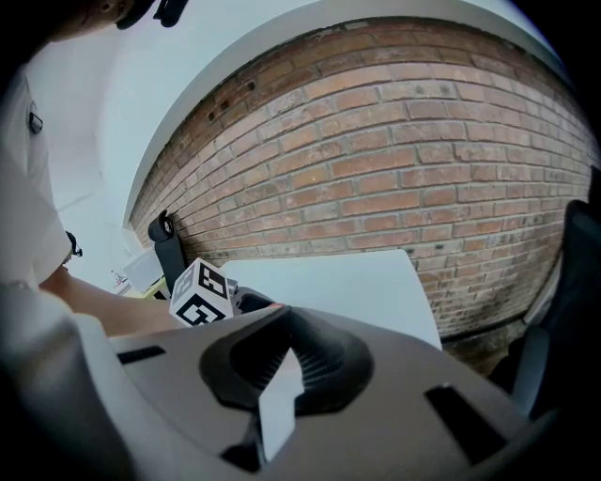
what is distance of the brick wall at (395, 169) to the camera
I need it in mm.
Approximately 305 mm

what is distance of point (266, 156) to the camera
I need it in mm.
Approximately 395 mm

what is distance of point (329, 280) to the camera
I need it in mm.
Approximately 383 mm

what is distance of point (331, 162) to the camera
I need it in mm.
Approximately 352 mm

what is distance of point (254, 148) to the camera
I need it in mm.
Approximately 393 mm

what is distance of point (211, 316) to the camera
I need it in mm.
Approximately 155 mm

